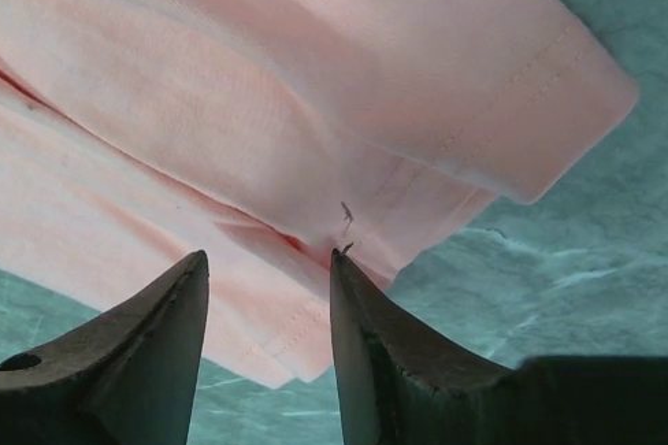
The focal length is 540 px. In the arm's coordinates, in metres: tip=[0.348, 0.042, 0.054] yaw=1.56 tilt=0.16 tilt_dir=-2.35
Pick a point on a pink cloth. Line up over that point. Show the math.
Pink cloth: pixel (108, 74)
Where the gripper would land: (280, 194)
Offset right in the image ≈ -0.049 m
Offset up in the image ≈ 0.037 m
Image right, in the arm's axes = (cos(yaw), sin(yaw)) = (cos(1.56), sin(1.56)) = (0.011, 1.000)
Image up, in the arm's axes = (-sin(yaw), cos(yaw)) = (-1.000, 0.011)
Move = offset right × image right + offset up × image up = -0.049 × (0.011, 1.000) + 0.037 × (-1.000, 0.011) = (-0.038, -0.049) m
Goal = tip + move = (0.348, 0.042) + (-0.038, -0.049) = (0.310, -0.007) m
Distance to move = √((-0.038)² + (-0.049)²) = 0.062 m
Already lined up (within 0.02 m)? 0.062 ≥ 0.02, so no
